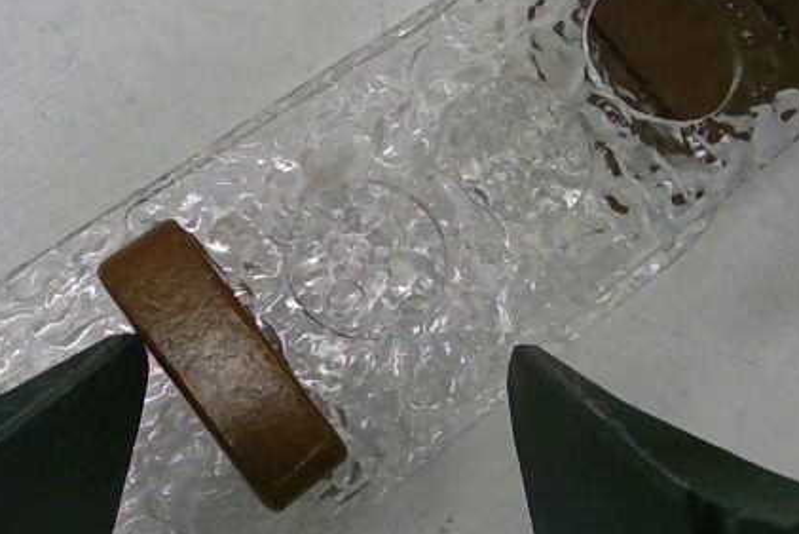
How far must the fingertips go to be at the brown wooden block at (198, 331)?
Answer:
1.0 in
